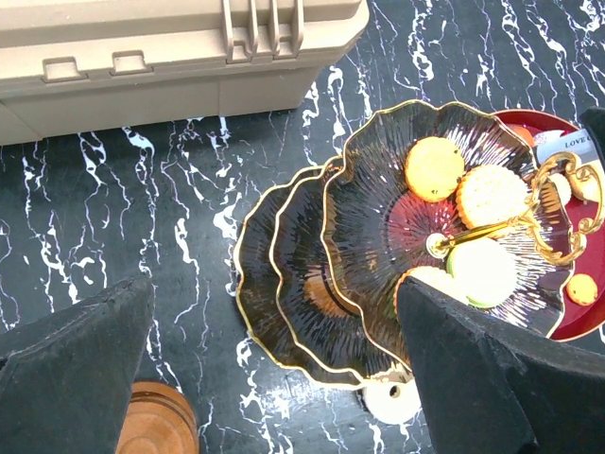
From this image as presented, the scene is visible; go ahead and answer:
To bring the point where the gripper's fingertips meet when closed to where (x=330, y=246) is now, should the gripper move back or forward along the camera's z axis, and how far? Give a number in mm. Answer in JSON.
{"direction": "forward", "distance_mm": 77}

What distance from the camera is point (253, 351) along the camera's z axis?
46.3 cm

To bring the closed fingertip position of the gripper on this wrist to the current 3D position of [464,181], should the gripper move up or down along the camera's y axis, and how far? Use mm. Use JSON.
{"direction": "up", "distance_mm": 49}

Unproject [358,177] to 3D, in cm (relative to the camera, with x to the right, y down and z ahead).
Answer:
(3.3, -2.9, 24.3)

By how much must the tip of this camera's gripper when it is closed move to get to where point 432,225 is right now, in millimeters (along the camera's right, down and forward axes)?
(93, -20, 116)

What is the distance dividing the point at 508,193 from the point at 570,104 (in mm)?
450

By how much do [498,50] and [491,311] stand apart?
48.6 cm

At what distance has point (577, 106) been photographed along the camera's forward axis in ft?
2.008

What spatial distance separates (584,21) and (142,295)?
0.775m

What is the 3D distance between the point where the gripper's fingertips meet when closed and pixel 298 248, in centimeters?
16.4

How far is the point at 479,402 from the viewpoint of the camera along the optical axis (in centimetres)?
9.1

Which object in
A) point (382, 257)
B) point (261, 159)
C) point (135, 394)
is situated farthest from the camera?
point (261, 159)

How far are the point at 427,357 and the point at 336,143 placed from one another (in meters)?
0.429

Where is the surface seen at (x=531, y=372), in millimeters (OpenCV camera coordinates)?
(40, 25, 73)

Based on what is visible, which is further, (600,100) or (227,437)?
(600,100)

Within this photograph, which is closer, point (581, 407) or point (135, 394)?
point (581, 407)

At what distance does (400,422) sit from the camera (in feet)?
1.510

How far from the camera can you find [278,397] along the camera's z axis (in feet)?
1.506

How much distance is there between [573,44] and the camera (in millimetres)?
629

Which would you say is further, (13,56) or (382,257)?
(13,56)

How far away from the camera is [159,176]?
0.472 meters

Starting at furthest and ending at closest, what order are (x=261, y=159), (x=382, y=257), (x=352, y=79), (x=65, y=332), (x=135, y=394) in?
1. (x=352, y=79)
2. (x=261, y=159)
3. (x=135, y=394)
4. (x=382, y=257)
5. (x=65, y=332)

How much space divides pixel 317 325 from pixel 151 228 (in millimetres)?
241

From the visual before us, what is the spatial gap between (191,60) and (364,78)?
0.299 metres

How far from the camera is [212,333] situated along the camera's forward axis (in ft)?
1.497

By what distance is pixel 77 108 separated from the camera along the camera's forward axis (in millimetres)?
384

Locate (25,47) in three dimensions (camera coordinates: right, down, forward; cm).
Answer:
(-19.9, -12.9, 28.1)
